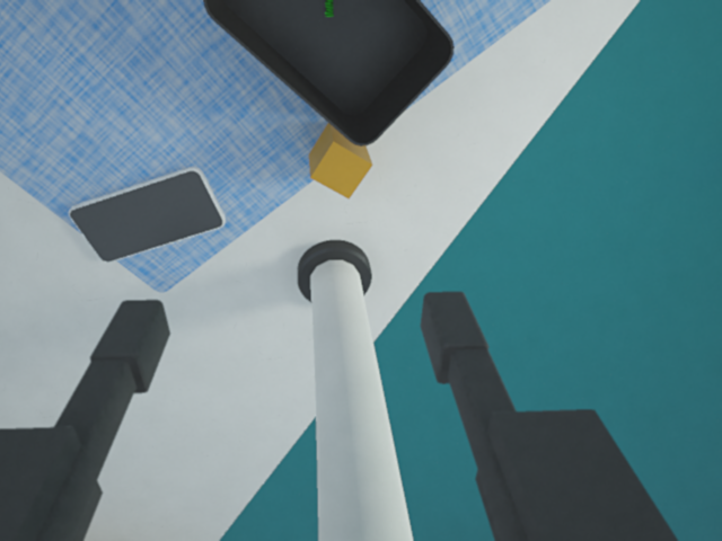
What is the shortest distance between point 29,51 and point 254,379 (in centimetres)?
46.1

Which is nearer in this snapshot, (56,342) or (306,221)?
(306,221)

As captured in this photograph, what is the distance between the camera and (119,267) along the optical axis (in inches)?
21.14

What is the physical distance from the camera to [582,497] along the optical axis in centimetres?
7.2

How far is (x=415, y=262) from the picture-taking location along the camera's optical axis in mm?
584

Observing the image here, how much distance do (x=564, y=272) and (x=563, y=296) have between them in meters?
0.110

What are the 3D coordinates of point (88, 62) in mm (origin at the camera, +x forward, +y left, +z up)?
(413, 247, 188)

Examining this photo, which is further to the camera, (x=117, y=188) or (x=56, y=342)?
(x=56, y=342)

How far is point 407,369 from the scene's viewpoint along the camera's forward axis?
1.811 m

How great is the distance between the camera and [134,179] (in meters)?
0.480

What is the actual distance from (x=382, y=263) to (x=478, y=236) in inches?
39.02

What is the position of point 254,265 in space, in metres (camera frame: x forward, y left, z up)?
(0.558, 0.128, 0.006)

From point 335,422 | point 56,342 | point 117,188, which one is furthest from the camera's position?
point 56,342

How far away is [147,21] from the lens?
0.402m

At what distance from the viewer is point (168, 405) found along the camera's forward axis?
2.219 ft

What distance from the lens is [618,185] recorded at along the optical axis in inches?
57.54

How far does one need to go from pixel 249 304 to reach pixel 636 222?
140.4 centimetres
